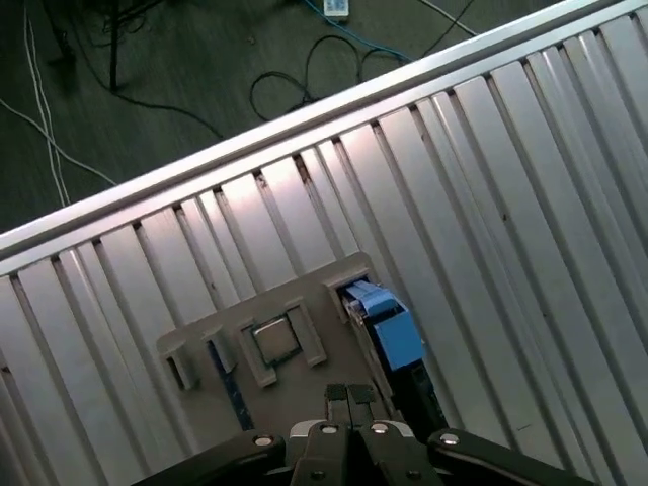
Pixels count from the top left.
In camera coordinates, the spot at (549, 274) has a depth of 383 mm.
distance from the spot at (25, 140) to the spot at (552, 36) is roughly 1386 mm
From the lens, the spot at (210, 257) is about 372 mm away.
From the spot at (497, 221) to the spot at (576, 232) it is 79 mm.
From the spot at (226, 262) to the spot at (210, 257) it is 16 mm.
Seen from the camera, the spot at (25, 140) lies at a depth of 1198 mm.
